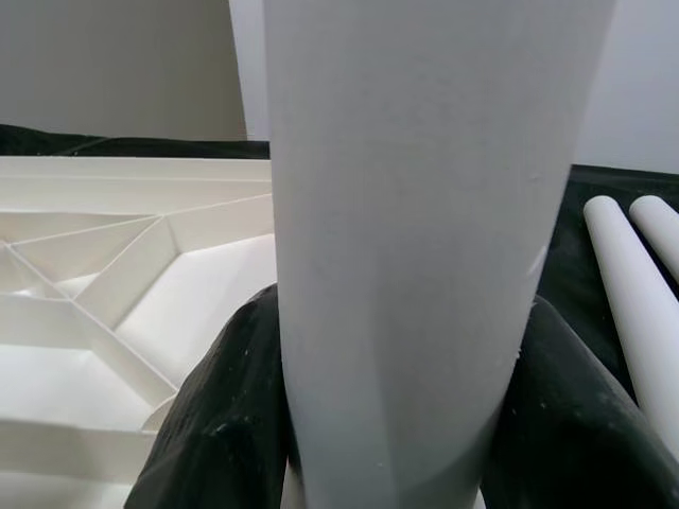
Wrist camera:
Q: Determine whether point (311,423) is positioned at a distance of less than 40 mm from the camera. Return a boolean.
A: False
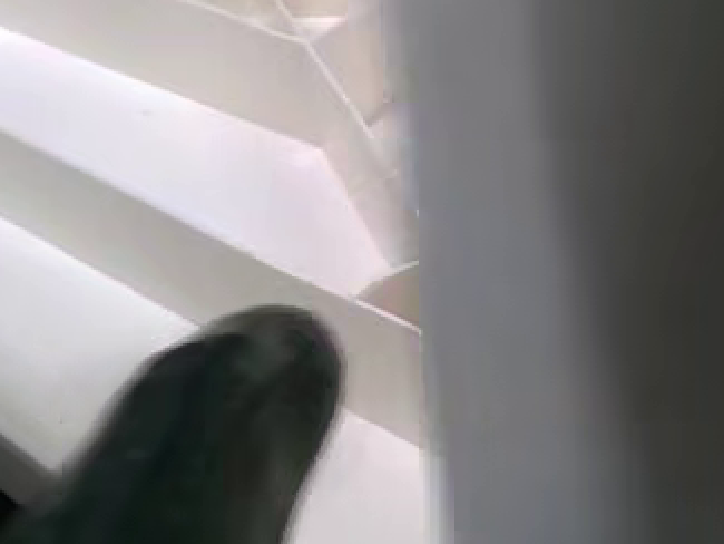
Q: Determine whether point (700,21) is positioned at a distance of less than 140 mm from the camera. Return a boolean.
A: True
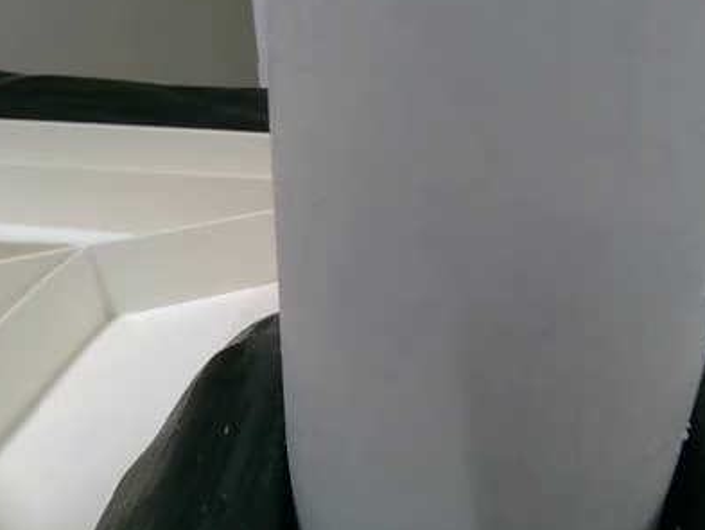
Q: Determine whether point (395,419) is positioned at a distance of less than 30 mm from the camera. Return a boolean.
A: False
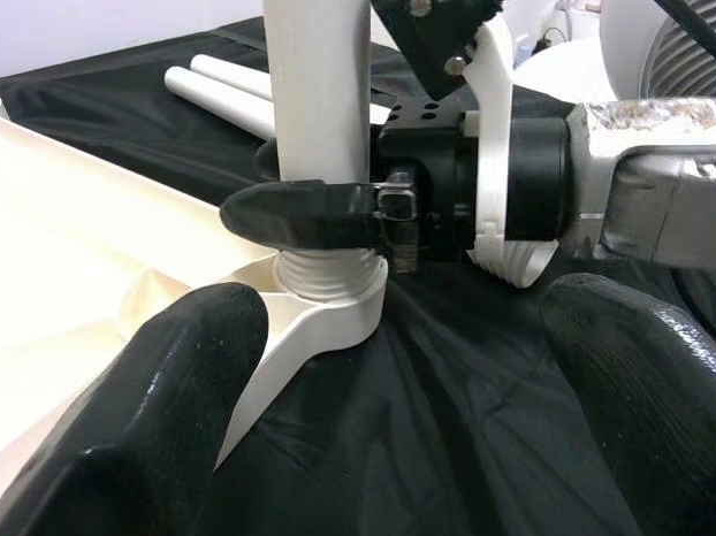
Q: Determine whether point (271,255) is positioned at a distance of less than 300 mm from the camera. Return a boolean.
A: True
